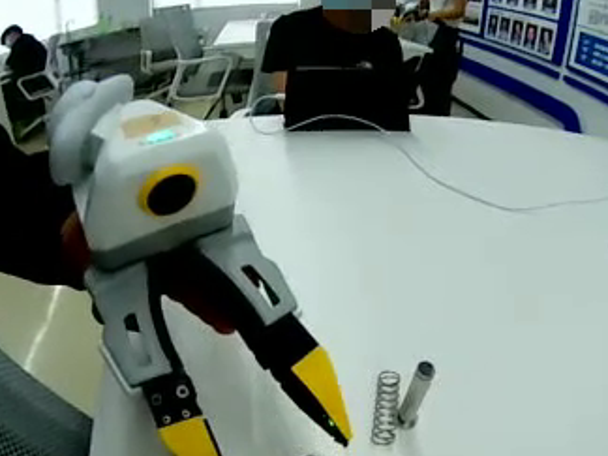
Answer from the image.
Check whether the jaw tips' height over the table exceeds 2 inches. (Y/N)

Y

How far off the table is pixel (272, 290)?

3.9 inches

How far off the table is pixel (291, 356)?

3.3 inches

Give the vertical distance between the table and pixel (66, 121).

7.6 inches

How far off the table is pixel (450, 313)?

0.0 inches

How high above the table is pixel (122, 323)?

4.3 inches

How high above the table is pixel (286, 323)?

3.6 inches

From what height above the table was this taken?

9.1 inches

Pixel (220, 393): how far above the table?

0.0 inches

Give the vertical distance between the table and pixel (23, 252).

4.0 inches

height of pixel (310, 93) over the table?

2.9 inches

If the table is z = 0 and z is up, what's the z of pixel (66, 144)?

7.3 inches

